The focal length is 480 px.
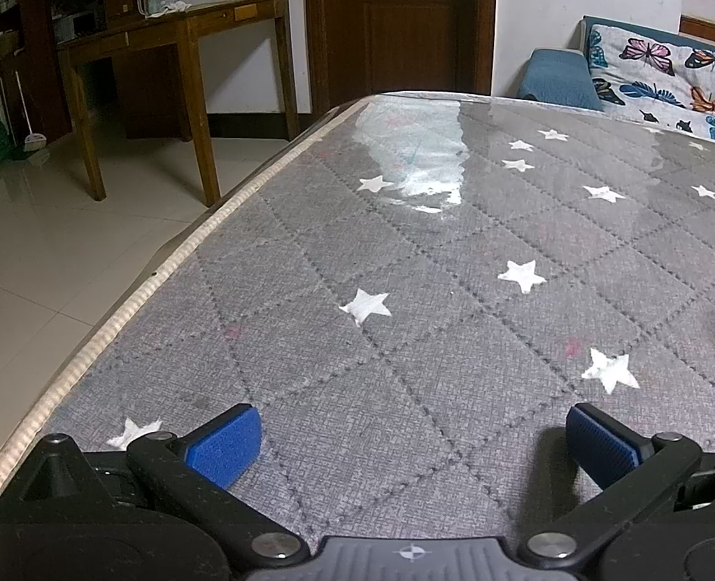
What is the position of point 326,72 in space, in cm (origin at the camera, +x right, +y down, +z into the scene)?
(-16.9, -102.7, 206.3)

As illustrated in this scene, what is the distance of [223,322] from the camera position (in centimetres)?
20.3

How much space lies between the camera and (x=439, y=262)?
0.228 m

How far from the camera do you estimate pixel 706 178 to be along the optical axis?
0.304 metres

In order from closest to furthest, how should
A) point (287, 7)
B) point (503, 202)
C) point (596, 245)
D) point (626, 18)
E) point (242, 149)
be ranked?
point (596, 245), point (503, 202), point (626, 18), point (287, 7), point (242, 149)

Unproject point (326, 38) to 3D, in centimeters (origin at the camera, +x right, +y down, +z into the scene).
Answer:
(-17.0, -116.8, 197.6)

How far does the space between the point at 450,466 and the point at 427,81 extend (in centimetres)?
229.1

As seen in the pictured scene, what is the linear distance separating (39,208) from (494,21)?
2.343 metres

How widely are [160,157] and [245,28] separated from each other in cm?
79.7

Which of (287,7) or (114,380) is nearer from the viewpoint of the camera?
(114,380)

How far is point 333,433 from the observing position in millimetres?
153

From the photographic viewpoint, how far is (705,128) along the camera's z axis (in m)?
1.243

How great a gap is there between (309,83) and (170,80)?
83.9cm

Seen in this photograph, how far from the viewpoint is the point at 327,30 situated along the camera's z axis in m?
1.961

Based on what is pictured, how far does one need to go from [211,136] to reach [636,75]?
213.4cm

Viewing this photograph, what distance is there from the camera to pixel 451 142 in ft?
1.185

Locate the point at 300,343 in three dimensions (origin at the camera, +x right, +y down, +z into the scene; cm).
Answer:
(-2.3, 2.1, 18.9)

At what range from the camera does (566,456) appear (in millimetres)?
135

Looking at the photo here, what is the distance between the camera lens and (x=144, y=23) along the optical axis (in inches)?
52.92

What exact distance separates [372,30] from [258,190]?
85.05 inches

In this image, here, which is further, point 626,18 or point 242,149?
point 242,149

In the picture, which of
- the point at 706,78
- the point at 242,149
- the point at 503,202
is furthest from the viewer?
the point at 242,149

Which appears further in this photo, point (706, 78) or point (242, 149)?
point (242, 149)
